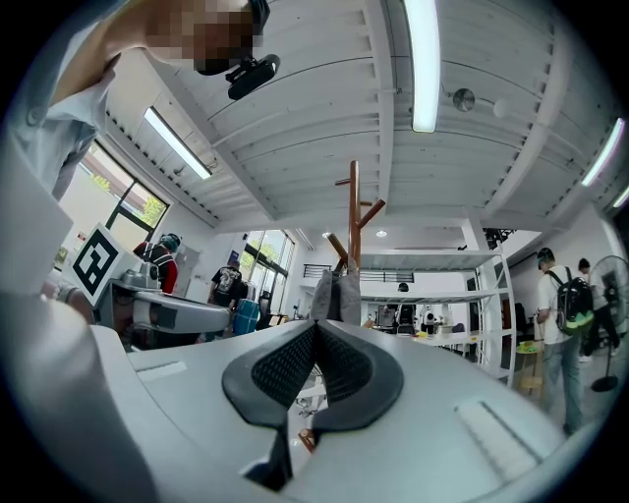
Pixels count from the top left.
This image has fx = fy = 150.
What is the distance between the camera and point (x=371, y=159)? Approx. 61.7in
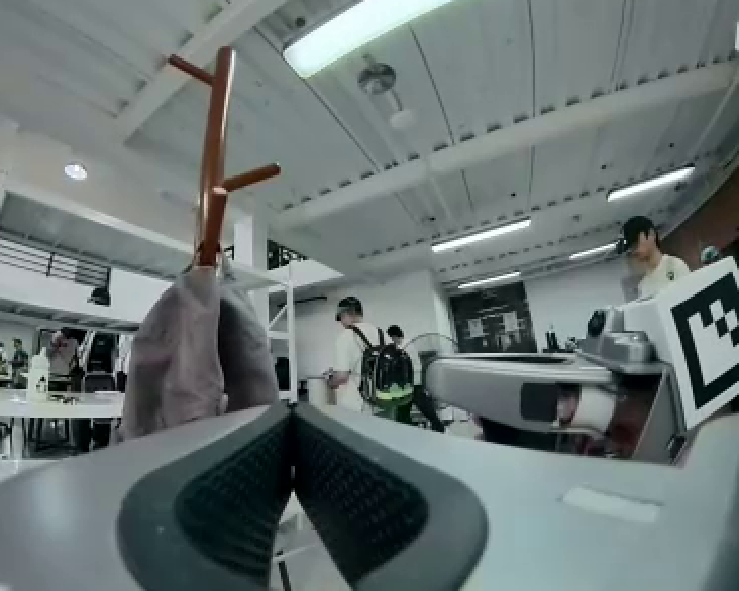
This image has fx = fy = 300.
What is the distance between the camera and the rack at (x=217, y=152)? Approx. 13.2in
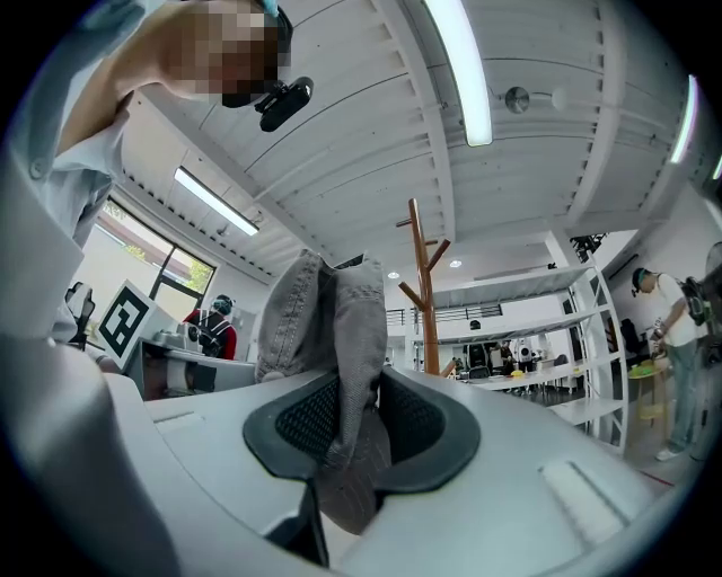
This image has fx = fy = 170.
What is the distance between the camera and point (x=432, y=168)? Approx. 56.3in
